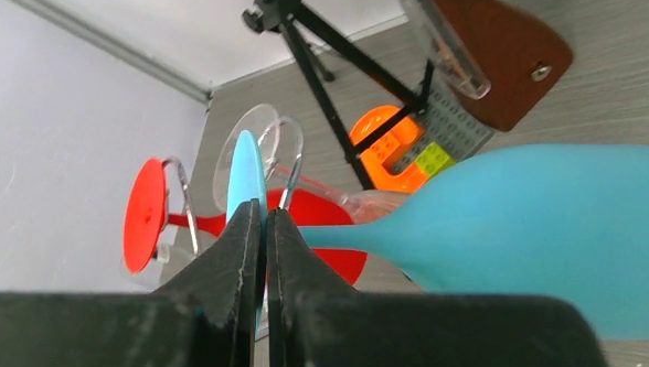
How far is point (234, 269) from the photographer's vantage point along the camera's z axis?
0.302ft

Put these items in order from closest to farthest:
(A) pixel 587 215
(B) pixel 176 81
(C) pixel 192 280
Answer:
1. (C) pixel 192 280
2. (A) pixel 587 215
3. (B) pixel 176 81

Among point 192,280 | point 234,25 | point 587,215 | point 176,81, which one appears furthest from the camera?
point 176,81

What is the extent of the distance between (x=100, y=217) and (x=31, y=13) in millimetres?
396

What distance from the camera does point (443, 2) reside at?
418mm

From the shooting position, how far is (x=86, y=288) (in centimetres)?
84.5

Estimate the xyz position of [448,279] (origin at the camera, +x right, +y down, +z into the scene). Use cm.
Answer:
(4.3, 3.4, 17.6)

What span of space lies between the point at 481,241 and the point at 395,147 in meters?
0.427

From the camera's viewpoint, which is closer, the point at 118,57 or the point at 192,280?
the point at 192,280

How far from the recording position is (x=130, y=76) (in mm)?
937

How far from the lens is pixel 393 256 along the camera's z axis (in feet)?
0.594

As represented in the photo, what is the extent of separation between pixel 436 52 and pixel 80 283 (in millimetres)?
729

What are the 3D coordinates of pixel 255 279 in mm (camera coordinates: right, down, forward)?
(-14, 19, 96)

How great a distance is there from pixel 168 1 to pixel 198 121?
335 millimetres

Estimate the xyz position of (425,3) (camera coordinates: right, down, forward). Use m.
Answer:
(0.086, -0.156, 0.417)

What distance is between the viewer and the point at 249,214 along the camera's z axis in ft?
0.432

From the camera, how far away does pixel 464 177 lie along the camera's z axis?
0.185m

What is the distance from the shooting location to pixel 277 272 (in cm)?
9.2

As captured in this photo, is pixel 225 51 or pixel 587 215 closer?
pixel 587 215

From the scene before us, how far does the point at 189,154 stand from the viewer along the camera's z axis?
3.390 feet

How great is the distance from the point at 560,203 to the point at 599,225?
1.4 cm

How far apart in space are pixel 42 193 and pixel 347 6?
0.611m

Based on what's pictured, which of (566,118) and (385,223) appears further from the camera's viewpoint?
(566,118)
